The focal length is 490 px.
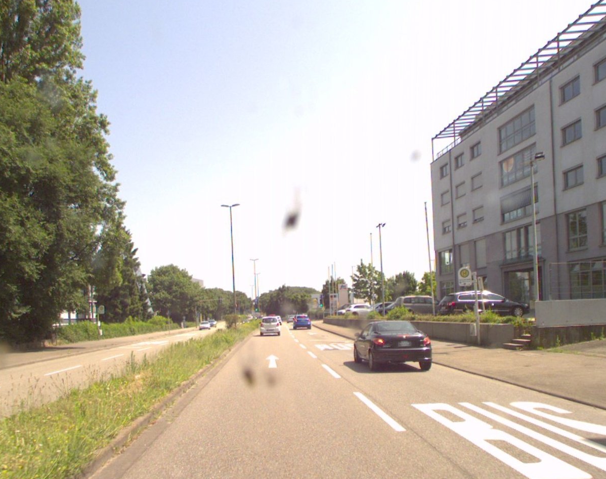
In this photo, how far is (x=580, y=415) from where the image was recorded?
726cm

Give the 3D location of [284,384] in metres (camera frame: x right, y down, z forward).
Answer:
(-0.46, 3.22, 10.68)

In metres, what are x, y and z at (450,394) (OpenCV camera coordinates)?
(2.73, 2.89, 9.13)

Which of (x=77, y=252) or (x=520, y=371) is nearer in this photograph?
(x=520, y=371)

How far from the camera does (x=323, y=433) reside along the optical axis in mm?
6084

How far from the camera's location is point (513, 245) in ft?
138

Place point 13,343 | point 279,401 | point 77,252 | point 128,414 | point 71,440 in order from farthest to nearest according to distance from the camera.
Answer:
point 77,252
point 13,343
point 279,401
point 128,414
point 71,440

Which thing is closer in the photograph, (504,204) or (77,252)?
(77,252)

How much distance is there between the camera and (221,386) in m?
10.3

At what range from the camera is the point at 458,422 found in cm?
679

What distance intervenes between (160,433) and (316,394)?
153 inches

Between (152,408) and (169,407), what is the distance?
2.21ft

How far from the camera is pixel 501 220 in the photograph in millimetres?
43365

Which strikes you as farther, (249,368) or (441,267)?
(441,267)

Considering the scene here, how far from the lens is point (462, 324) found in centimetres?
2184

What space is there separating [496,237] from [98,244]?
106ft

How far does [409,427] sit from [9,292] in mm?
24568

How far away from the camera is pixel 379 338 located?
13.0 m

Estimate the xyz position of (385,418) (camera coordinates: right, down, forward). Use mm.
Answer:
(1199, 2608, 7039)

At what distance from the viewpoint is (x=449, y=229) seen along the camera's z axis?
55.1 metres

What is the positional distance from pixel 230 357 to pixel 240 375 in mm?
5906

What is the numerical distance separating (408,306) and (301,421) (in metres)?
28.9

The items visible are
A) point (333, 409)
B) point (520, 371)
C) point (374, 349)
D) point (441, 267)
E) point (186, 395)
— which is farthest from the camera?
point (441, 267)
